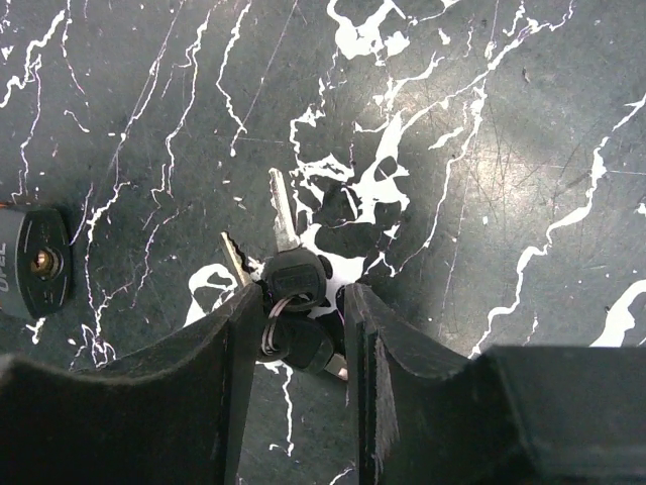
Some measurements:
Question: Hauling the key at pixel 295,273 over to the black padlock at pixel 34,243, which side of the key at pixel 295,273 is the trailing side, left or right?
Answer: Right

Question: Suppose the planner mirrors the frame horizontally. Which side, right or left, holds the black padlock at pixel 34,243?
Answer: Right

